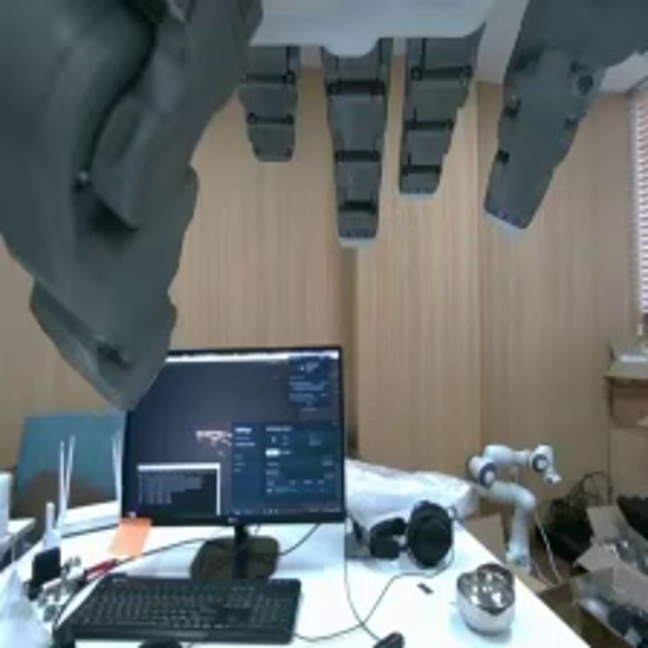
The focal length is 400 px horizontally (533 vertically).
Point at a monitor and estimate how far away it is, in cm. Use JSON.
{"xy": [238, 441], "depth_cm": 98.9}
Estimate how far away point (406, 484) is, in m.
1.092
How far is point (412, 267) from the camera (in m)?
2.648
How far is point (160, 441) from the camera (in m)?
0.988
